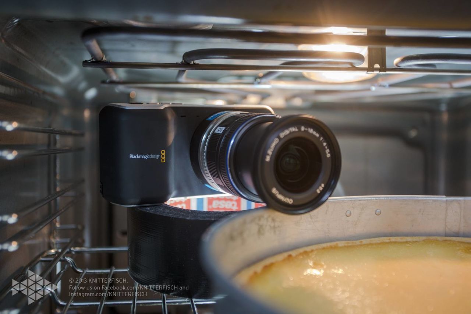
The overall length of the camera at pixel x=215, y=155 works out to 15 cm.
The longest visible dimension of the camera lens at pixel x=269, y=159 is 8 cm.
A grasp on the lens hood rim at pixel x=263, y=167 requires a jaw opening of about 5 cm.
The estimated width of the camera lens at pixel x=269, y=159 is 5 cm.
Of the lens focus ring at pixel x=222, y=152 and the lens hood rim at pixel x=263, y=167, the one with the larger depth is the lens focus ring.
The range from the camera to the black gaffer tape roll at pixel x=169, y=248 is 35 cm.
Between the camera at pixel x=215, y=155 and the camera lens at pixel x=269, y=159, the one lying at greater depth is the camera.
